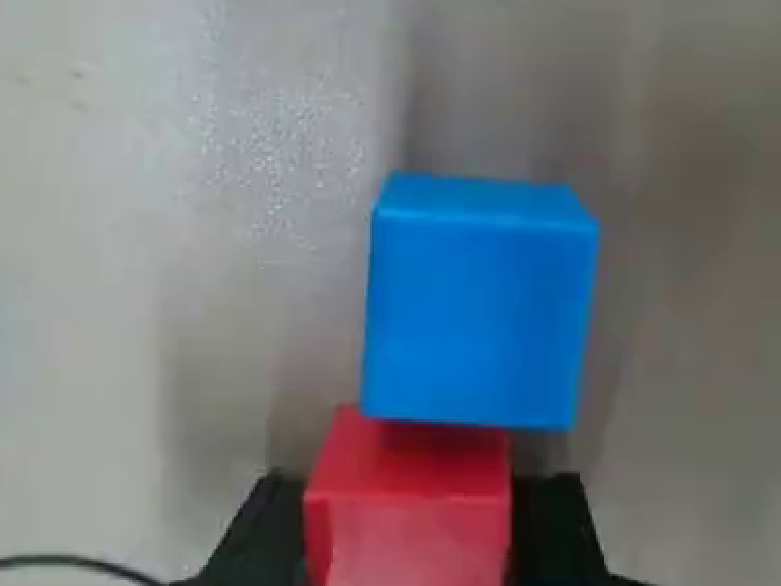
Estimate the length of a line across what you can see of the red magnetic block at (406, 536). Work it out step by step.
Actual size ≈ 3.2 cm
Endpoints: (306, 535), (507, 539)
Size in the image = √((507 - 306)² + (539 - 535)²) = 201 px
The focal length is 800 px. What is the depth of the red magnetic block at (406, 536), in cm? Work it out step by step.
Depth = focal length × actual size / size in the image = 800 × 3.2 / 201 = 12.7 cm
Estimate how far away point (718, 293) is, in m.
0.161
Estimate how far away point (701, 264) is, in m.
0.160
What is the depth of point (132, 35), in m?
0.146
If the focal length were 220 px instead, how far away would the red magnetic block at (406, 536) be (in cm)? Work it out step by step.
Depth = focal length × actual size / size in the image = 220 × 3.2 / 201 = 3.5 cm
